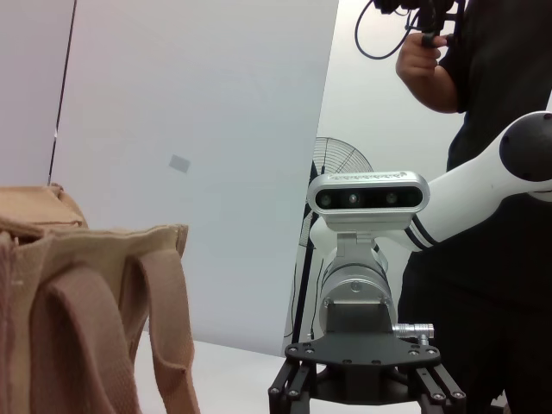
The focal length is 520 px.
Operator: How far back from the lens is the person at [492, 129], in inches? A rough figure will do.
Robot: 31
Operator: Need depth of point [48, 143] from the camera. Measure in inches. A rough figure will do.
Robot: 33
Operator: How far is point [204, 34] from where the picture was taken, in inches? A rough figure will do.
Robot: 32
